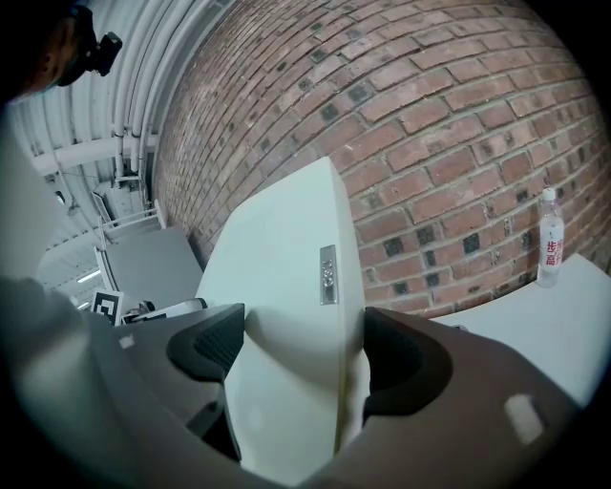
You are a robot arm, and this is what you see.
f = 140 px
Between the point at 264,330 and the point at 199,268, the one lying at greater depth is the point at 199,268.
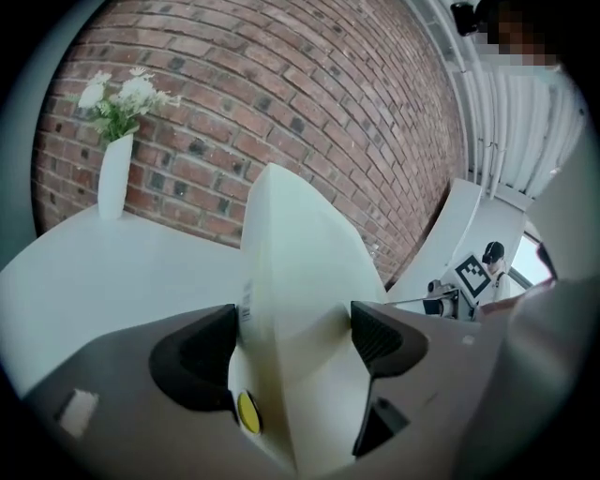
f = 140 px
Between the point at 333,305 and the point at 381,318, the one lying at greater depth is the point at 333,305.
